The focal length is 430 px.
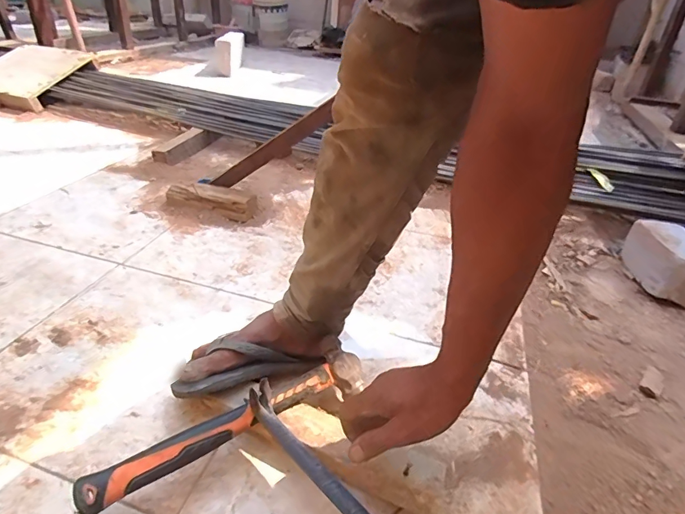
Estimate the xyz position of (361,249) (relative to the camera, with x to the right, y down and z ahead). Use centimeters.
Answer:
(2.1, -0.8, 51.4)

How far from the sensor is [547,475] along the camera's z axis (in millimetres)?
568

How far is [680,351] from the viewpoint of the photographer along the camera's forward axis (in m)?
0.824

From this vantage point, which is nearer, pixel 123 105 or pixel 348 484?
pixel 348 484

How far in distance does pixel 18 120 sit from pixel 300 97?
1.453 meters

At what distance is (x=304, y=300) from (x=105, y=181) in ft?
2.977

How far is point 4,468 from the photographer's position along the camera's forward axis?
0.486 meters

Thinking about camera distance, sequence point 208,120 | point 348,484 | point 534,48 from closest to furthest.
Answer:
point 534,48, point 348,484, point 208,120

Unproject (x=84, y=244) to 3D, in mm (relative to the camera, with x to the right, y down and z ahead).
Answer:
(-559, -27, 899)

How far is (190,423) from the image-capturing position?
57.4cm

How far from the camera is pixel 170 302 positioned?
0.778 meters

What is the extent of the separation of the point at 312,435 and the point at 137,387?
10.82 inches

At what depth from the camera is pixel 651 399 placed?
707 millimetres

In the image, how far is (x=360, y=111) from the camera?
388mm

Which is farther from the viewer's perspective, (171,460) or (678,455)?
(678,455)

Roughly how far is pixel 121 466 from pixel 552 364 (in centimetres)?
66.1

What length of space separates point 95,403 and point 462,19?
0.630m

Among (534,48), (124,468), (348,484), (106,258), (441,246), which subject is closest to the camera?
(534,48)

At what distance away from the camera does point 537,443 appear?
24.03 inches

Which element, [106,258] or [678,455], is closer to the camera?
[678,455]

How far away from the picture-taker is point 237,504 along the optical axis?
0.492 metres

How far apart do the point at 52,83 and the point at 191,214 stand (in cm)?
114.8

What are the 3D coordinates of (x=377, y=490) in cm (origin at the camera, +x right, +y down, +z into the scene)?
(4.0, 27.6, 51.4)
